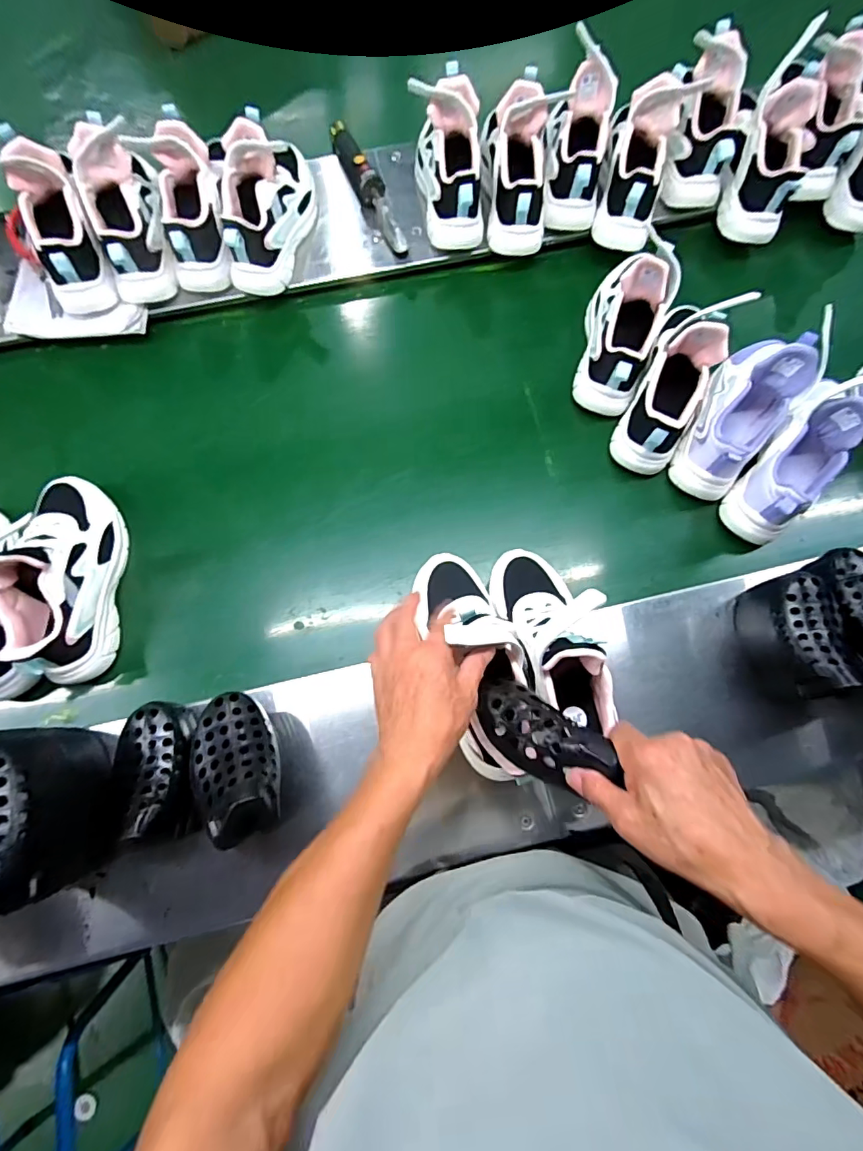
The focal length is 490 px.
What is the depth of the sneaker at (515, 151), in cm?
68.8
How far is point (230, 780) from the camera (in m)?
0.426
